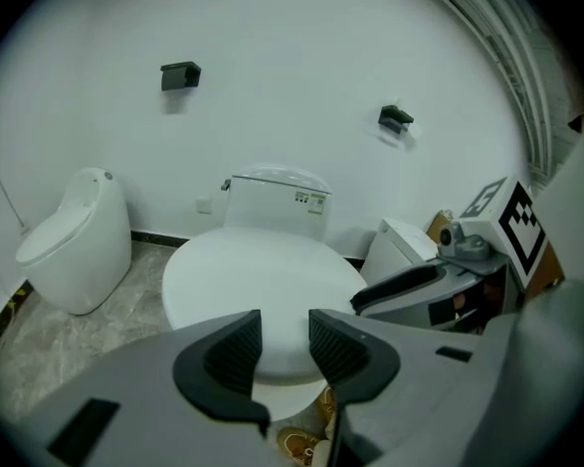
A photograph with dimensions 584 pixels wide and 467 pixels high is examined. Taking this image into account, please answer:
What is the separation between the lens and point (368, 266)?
938mm

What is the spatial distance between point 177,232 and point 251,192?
0.750m

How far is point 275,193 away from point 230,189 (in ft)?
0.519

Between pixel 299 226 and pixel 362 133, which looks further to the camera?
pixel 362 133

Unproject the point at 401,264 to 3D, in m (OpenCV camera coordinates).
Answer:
(0.556, 0.155, 0.661)

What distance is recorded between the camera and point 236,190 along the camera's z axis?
0.494 meters

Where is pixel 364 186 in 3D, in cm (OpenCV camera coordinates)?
(44.8, -29.3, 86.1)

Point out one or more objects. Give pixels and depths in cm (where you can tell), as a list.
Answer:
- lid (268, 286)
- tank (272, 197): 51.9 cm

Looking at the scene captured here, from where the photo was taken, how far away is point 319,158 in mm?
761

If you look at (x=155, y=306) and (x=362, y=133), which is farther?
(x=362, y=133)

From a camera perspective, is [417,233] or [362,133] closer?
[362,133]

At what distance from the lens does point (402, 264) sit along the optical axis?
2.151 ft

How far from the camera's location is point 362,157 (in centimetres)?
77.4

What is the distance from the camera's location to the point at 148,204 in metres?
0.743

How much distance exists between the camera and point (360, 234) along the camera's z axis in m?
1.042

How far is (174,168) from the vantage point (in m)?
0.678

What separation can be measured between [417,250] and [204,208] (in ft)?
3.832

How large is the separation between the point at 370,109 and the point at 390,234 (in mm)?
709
